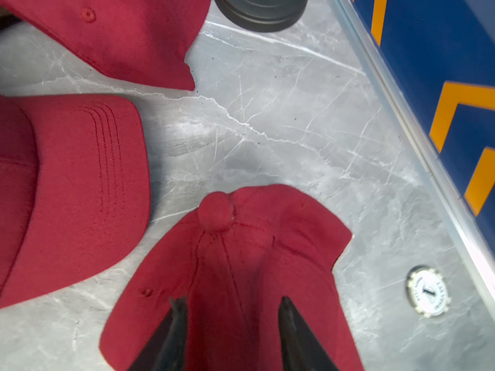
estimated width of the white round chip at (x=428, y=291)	0.038 metres
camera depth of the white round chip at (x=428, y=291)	0.194 metres
